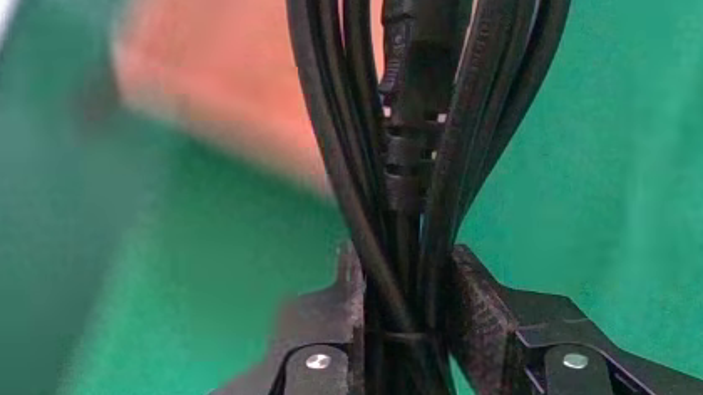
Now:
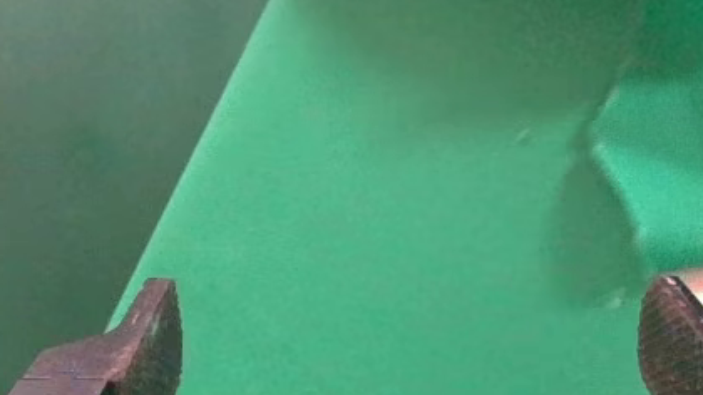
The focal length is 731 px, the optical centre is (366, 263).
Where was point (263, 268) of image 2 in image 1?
out of view
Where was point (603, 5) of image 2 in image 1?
hidden
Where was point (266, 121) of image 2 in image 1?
[144, 360]
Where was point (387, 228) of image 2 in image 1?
out of view
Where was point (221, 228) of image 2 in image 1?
out of view
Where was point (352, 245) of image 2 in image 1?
out of view
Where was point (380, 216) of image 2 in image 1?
out of view
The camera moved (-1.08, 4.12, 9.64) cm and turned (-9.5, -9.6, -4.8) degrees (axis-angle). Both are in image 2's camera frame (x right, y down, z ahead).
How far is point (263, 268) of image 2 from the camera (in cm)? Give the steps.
In image 1: out of view, so can't triangulate
Depth by eye: about 32.5 cm
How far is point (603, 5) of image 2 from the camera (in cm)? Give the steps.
In image 1: hidden, so can't triangulate
Depth by eye: about 25.6 cm
